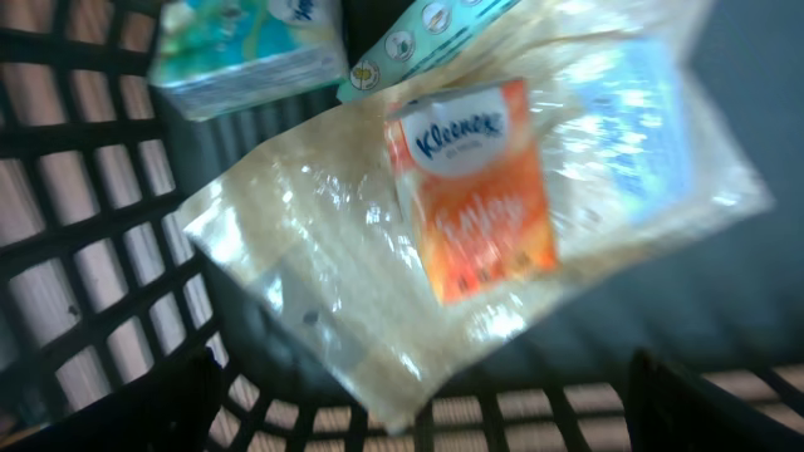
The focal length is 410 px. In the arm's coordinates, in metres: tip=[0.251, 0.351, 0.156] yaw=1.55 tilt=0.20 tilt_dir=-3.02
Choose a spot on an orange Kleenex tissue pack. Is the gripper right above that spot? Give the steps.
Orange Kleenex tissue pack: pixel (459, 133)
Where the gripper would land: (407, 253)
Gap right in the image ≈ 0.018 m
Gap up in the image ≈ 0.052 m
Image right, in the arm's axes = (cos(yaw), sin(yaw)) = (cos(1.55), sin(1.55)) = (0.021, 1.000)
Image up, in the arm's axes = (-sin(yaw), cos(yaw)) = (-1.000, 0.021)
Move = gap right × image right + gap up × image up = 0.018 × (0.021, 1.000) + 0.052 × (-1.000, 0.021) = (-0.052, 0.019) m
New position = tip + move = (0.251, 0.351) + (-0.052, 0.019) = (0.199, 0.370) m
Distance to move = √((-0.052)² + 0.019²) = 0.055 m
Lined up (within 0.02 m)? 0.055 ≥ 0.02, so no
